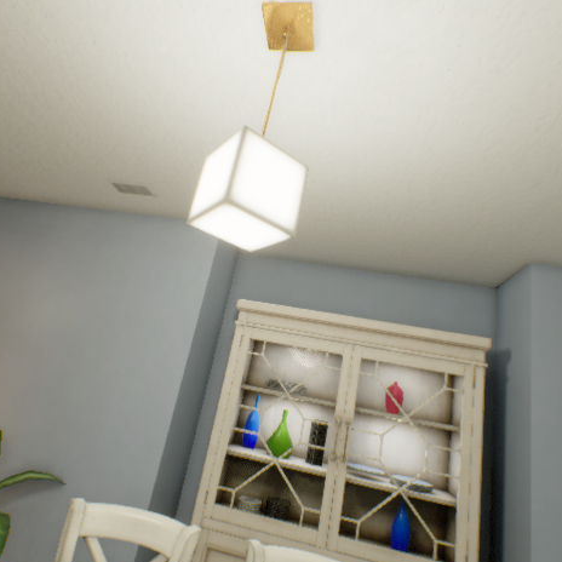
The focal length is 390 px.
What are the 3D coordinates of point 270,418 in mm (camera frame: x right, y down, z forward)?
(-69, 922, 2609)

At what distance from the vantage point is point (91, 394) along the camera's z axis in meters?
2.39

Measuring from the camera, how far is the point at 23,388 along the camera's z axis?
2452mm

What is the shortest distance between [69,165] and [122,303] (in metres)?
0.90

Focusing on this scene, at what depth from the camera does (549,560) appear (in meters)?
1.86

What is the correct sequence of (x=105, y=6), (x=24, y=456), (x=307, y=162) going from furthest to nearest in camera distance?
(x=24, y=456)
(x=307, y=162)
(x=105, y=6)

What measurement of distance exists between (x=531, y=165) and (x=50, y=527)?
9.84 ft

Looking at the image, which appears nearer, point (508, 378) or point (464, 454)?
point (464, 454)

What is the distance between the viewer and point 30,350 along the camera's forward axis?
99.5 inches

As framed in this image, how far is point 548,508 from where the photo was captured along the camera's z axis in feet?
6.33

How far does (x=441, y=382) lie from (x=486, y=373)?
350 millimetres

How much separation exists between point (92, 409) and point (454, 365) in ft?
7.08

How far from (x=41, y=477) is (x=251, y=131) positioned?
2249 mm

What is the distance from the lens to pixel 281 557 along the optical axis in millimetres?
1314

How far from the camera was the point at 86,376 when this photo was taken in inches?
95.6

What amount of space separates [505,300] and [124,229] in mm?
2670

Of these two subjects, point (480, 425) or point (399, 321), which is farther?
point (399, 321)

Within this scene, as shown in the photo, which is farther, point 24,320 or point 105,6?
point 24,320

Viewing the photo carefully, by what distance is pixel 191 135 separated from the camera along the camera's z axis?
1772mm

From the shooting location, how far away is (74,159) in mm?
2193

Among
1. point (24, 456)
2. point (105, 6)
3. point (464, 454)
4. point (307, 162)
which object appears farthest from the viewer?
point (24, 456)

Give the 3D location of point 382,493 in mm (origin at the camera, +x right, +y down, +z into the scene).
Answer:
(622, 1306, 2392)

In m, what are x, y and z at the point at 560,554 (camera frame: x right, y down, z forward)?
(1.34, 1.31, 1.86)
